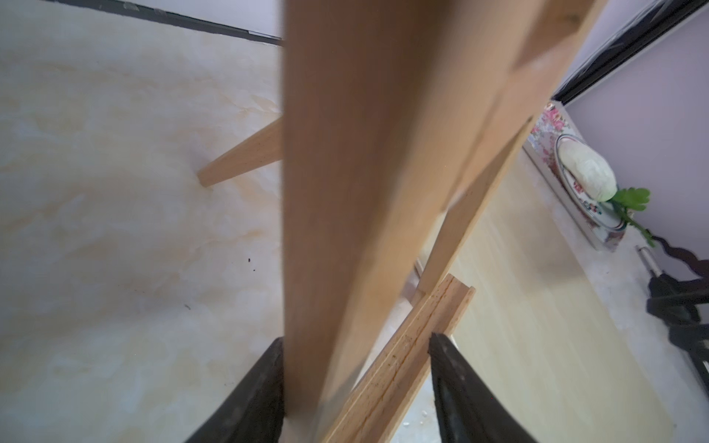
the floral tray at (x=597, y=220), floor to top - 2 centimeters.
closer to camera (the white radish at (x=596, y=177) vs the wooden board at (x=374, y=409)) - The wooden board.
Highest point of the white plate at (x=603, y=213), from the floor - 2 centimeters.
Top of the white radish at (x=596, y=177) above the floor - 5 centimeters.
